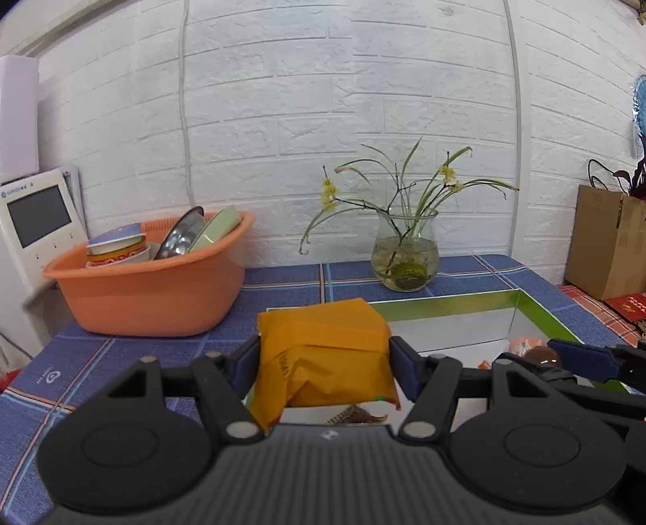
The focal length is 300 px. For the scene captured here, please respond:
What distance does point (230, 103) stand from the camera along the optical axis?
46.5 cm

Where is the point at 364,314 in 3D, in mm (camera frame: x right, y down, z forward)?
(20, 25, 142)

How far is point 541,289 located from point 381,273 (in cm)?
28.2

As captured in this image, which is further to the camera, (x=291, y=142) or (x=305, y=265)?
(x=305, y=265)

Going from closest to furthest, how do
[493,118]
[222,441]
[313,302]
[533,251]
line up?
[222,441], [313,302], [493,118], [533,251]

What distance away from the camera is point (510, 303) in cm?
28.5

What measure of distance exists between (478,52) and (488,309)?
1.636 ft

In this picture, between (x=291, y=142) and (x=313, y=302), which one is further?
(x=291, y=142)

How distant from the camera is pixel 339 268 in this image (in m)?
0.544

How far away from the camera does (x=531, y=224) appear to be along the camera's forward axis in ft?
1.812

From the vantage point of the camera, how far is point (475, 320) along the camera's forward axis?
0.290 m

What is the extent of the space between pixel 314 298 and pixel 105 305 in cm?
29.8

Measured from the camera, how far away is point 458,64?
0.438 m

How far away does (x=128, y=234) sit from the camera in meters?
0.391

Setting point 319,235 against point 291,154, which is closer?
point 291,154

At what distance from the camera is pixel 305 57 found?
0.439 m

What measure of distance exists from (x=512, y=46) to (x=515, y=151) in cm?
23.7

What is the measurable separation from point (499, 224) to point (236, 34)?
2.101 ft

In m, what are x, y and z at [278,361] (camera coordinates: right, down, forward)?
(-0.017, 0.038, 0.111)

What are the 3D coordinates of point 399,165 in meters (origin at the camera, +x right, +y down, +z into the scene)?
(0.137, -0.176, 0.513)

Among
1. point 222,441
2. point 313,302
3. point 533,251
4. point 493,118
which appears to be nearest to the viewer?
point 222,441

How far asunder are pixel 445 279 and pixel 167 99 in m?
0.601

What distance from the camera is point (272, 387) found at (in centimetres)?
10.9
